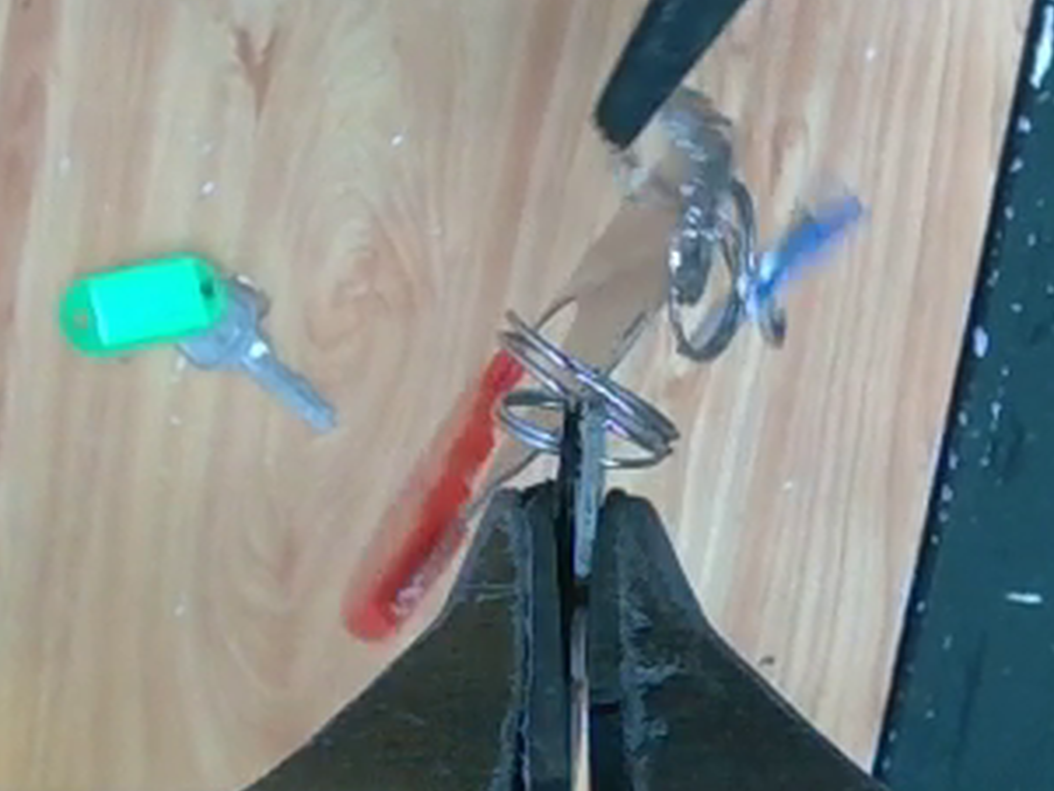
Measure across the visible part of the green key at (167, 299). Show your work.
Actual size ≈ 4.7 cm
Endpoints: (65, 325), (224, 285)
Size in pixels = √((224 − 65)² + (325 − 285)²) = 164 px
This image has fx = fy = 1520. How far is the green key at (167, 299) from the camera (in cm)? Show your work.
Depth = focal length × actual size / size in pixels = 1520 × 4.7 / 164 = 43.6 cm
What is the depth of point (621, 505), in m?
0.141
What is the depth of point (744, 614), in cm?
42.1
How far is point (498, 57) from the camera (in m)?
0.410
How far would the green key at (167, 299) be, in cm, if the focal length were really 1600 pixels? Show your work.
Depth = focal length × actual size / size in pixels = 1600 × 4.7 / 164 = 45.9 cm
